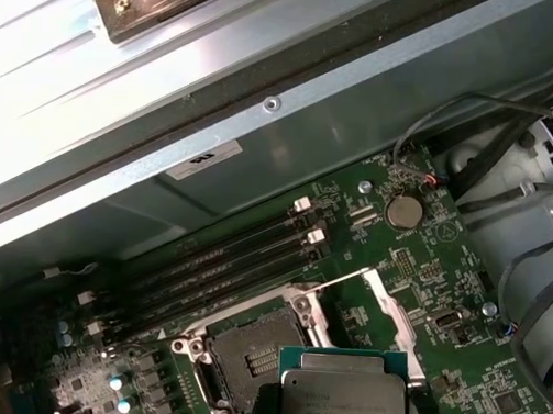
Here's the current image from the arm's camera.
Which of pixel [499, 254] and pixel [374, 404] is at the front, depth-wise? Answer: Pixel [374, 404].
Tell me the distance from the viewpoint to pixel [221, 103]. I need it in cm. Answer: 12.9 cm.
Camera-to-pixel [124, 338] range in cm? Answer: 27.0 cm.
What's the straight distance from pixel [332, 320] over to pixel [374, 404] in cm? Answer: 11.3 cm.
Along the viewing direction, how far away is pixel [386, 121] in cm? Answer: 21.4 cm.
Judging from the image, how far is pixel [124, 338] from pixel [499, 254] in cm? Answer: 24.0 cm.
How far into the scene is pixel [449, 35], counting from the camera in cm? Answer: 12.6 cm.
